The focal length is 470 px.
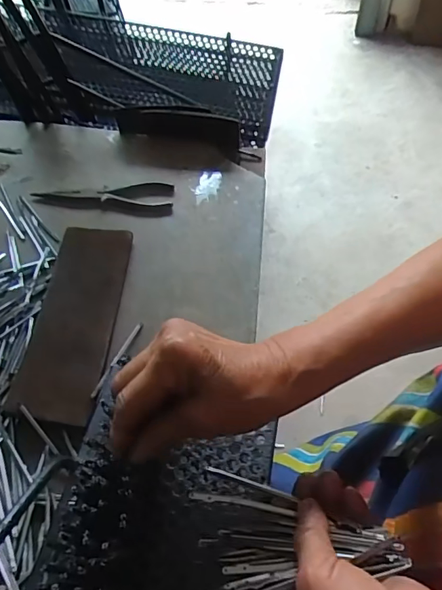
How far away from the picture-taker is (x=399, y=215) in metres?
1.341

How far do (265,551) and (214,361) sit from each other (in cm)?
12.5

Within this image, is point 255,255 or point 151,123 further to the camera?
point 151,123

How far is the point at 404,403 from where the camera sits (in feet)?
1.411

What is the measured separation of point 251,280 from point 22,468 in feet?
1.008

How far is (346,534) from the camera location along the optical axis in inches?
11.65

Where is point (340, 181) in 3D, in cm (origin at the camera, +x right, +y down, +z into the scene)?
(36.8, -35.0, 145.4)

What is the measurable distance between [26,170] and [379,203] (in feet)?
3.353

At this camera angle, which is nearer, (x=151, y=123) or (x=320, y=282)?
(x=151, y=123)

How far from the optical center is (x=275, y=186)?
1433 mm

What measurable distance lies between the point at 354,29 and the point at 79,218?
1887 mm

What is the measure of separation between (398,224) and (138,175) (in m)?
0.878

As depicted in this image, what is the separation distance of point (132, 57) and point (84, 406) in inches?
24.49

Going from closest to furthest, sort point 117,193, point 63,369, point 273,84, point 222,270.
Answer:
point 63,369, point 222,270, point 117,193, point 273,84

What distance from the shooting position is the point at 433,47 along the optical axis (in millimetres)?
1890

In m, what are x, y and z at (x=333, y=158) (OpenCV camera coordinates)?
(0.359, -0.437, 1.510)

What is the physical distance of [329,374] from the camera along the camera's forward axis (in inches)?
11.84

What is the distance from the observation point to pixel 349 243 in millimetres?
1279

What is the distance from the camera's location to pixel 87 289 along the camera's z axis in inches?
21.21

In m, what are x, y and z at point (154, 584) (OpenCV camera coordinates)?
(-0.043, 0.189, 0.308)

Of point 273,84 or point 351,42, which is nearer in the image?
point 273,84

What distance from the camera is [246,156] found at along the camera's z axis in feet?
2.303

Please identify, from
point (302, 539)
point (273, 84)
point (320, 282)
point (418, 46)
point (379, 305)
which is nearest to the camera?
point (302, 539)
